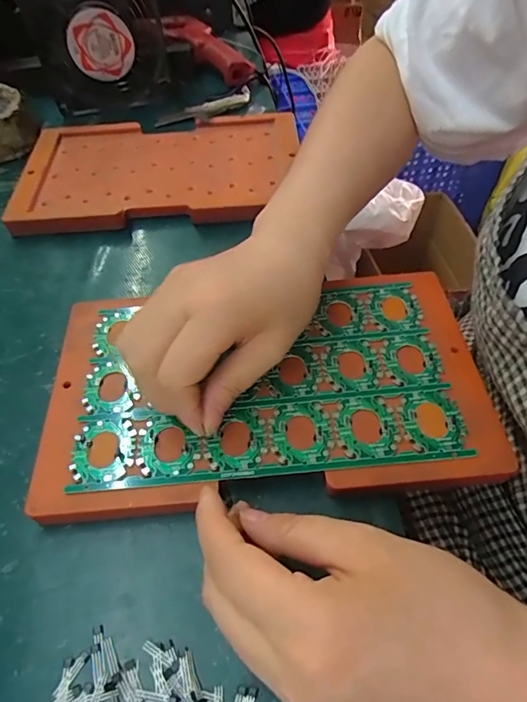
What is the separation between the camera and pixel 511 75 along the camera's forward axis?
0.827 ft

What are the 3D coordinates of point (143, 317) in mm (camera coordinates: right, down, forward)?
(-58, -16, 223)

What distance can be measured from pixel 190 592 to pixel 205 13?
653 mm

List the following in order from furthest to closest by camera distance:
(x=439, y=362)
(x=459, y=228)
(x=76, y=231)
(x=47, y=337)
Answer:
1. (x=459, y=228)
2. (x=76, y=231)
3. (x=47, y=337)
4. (x=439, y=362)

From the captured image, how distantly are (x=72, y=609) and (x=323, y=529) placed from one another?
0.401ft

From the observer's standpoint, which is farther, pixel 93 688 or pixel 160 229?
pixel 160 229

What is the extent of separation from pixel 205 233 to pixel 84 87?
9.46 inches

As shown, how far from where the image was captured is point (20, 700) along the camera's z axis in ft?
0.621

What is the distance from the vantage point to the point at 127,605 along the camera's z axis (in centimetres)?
20.9

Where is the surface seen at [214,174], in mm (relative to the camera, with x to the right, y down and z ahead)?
(-42, -151, 392)

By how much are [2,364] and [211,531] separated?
197 millimetres

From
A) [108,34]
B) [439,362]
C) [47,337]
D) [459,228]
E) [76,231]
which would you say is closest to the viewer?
[439,362]

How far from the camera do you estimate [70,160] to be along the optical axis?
1.353ft

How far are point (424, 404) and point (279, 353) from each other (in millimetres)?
83

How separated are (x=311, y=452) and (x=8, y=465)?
16.6 centimetres

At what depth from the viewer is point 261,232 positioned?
26.3 centimetres

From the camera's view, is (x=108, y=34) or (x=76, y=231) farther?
(x=108, y=34)

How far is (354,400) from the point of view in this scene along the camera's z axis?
0.250 meters

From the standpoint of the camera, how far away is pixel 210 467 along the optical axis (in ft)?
0.760

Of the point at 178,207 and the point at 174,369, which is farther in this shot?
the point at 178,207

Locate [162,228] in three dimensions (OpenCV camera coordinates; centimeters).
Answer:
(-8.2, -10.0, 37.3)

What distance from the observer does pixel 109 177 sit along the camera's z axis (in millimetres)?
391

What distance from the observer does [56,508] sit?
0.727 ft
